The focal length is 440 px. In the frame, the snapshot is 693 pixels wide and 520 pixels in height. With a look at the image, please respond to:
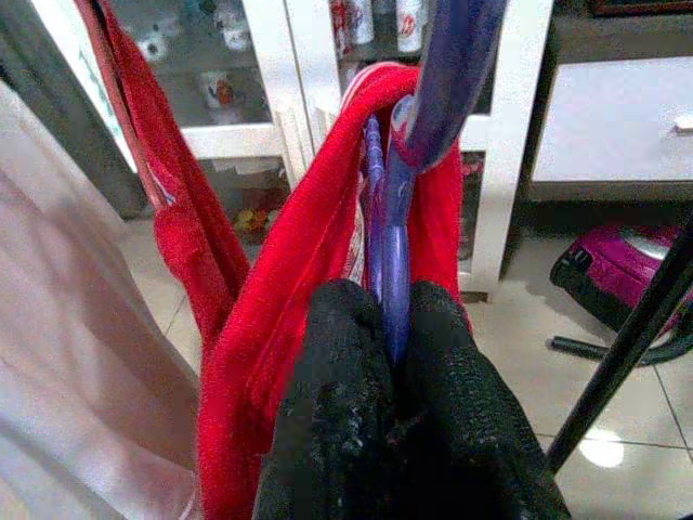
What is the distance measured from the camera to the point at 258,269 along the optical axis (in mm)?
102

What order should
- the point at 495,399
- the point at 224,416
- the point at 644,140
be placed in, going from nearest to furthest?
the point at 495,399 < the point at 224,416 < the point at 644,140

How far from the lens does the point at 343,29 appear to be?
0.69 metres

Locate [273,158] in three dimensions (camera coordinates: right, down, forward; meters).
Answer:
(-0.145, -0.189, 0.873)

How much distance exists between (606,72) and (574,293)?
19.98 inches

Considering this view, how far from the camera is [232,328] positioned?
98mm

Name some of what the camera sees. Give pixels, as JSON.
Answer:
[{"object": "purple hanger", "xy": [406, 163]}]

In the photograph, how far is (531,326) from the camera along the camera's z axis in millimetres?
987

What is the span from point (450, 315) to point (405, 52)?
2.317 feet

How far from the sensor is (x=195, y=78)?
92.0 cm

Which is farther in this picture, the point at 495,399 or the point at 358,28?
the point at 358,28

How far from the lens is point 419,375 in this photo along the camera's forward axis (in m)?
0.07

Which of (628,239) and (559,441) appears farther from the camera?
(628,239)

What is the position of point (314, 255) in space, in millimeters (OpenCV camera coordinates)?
(-8, 0, 109)

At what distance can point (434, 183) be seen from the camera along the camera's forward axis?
0.433ft

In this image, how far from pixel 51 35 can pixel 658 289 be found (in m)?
1.16

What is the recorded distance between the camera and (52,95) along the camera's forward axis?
1.05 meters
